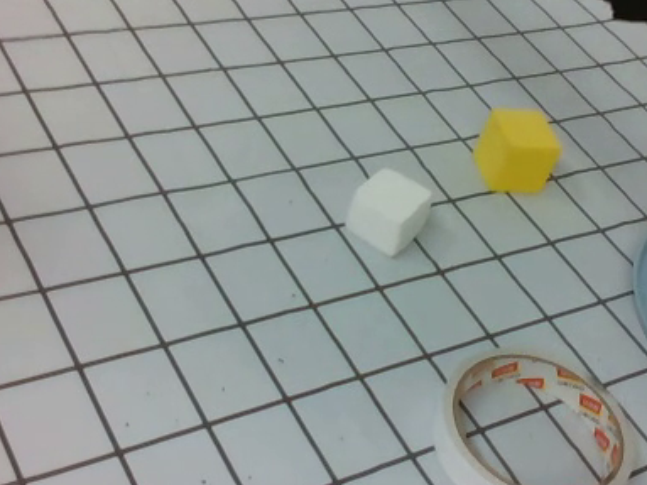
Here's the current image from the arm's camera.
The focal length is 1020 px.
Tell me the distance between the spot at (x=266, y=68) and the spot at (x=477, y=484). (Unit: inches) A rough figure will do.
12 inches

Is the distance from the camera to the spot at (x=266, y=68) greater than the distance to the spot at (x=477, y=484)?
yes

What is the depth value of the spot at (x=413, y=441) (inches)? A rough figure will do.
18 inches

